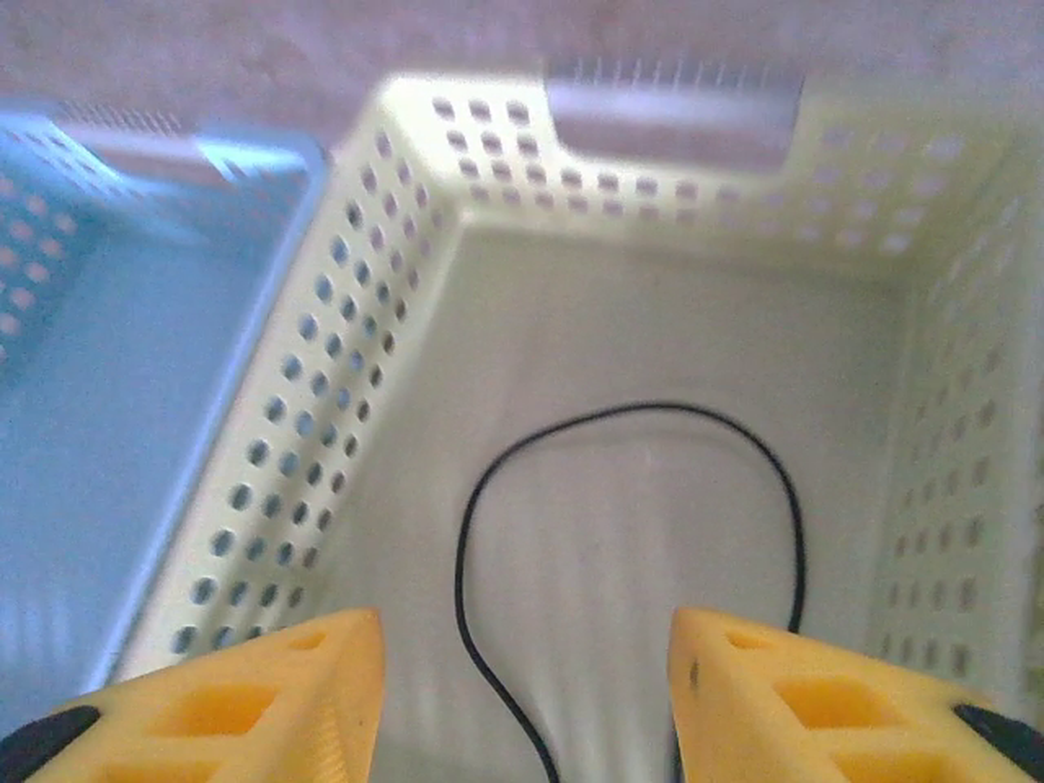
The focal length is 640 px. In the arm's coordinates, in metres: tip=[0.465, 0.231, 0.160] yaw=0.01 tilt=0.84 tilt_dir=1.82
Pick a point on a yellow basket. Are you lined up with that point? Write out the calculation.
Yellow basket: at (498, 278)
Going straight down, the gripper lands at: (630, 638)
Gap right in the image ~ -0.048 m
Gap up in the image ~ 0.148 m
Image right, in the arm's axes = (cos(yaw), sin(yaw)) = (cos(0.01), sin(0.01)) = (1.000, 0.010)
Image up, in the arm's axes = (-sin(yaw), cos(yaw)) = (-0.010, 1.000)
Move = gap right * image right + gap up * image up = -0.048 * (1.000, 0.010) + 0.148 * (-0.010, 1.000) = (-0.049, 0.148) m
Target = tip + move = (0.465, 0.231) + (-0.049, 0.148) = (0.416, 0.379) m
Length of the move = sqrt((-0.049)**2 + 0.148**2) = 0.156 m
Lined up (within 0.02 m)? 0.156 >= 0.02, so no
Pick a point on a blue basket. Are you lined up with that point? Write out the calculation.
Blue basket: at (150, 229)
Going straight down, the gripper lands at: (630, 638)
Gap right in the image ~ -0.237 m
Gap up in the image ~ 0.203 m
Image right, in the arm's axes = (cos(yaw), sin(yaw)) = (cos(0.01), sin(0.01)) = (1.000, 0.010)
Image up, in the arm's axes = (-sin(yaw), cos(yaw)) = (-0.010, 1.000)
Move = gap right * image right + gap up * image up = -0.237 * (1.000, 0.010) + 0.203 * (-0.010, 1.000) = (-0.239, 0.201) m
Target = tip + move = (0.465, 0.231) + (-0.239, 0.201) = (0.226, 0.432) m
Length of the move = sqrt((-0.239)**2 + 0.201**2) = 0.312 m
Lined up (within 0.02 m)? 0.312 >= 0.02, so no
